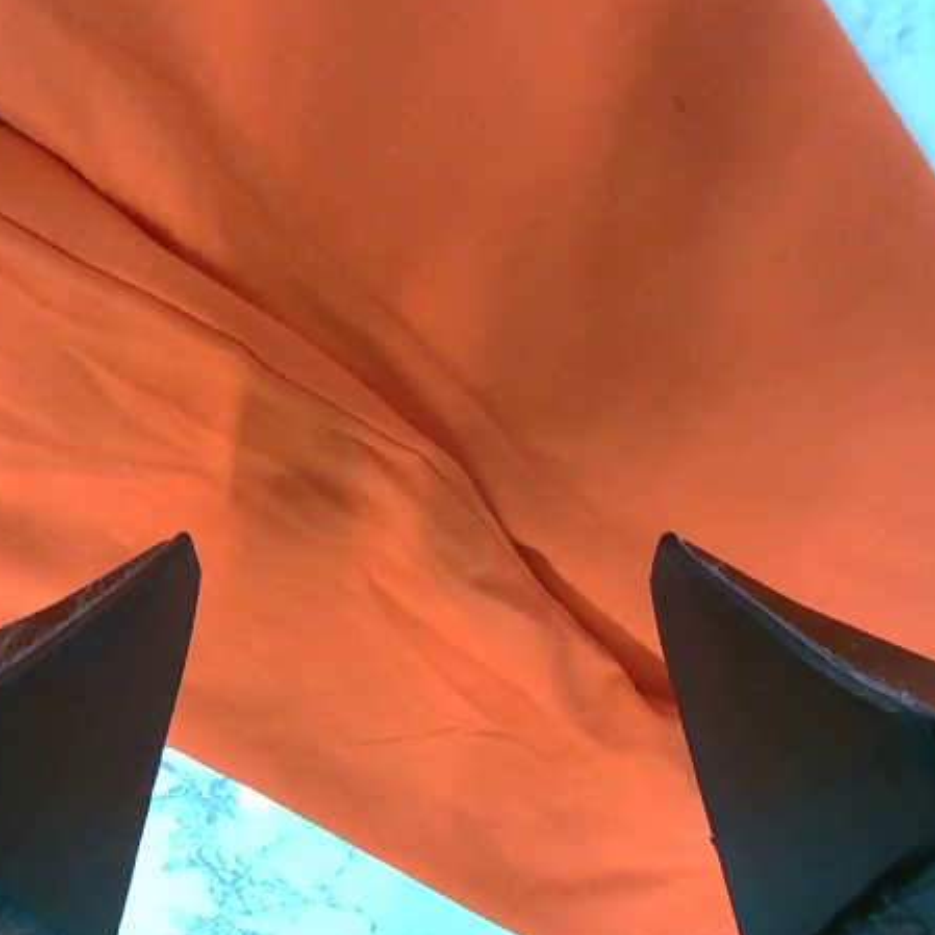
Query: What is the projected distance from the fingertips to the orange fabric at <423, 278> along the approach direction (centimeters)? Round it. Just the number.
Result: 4
